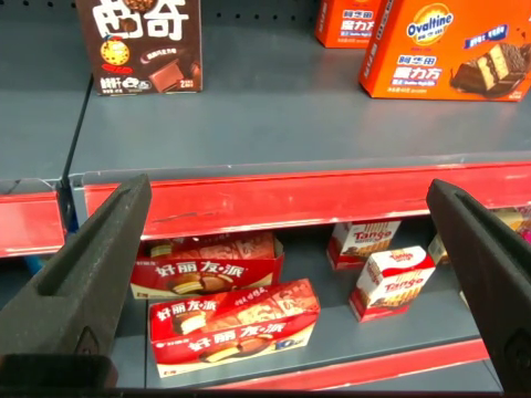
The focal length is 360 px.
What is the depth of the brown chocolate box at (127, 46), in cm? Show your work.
True span ≈ 8.9 cm
Edges: (86, 48), (200, 44)
Apparent span = √((200 − 86)² + (48 − 44)²) = 114 px
Distance from the camera = focal length × true span / apparent span = 360 × 8.9 / 114 = 28.1 cm
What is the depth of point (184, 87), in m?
0.321
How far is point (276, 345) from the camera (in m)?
0.540
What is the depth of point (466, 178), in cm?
29.5
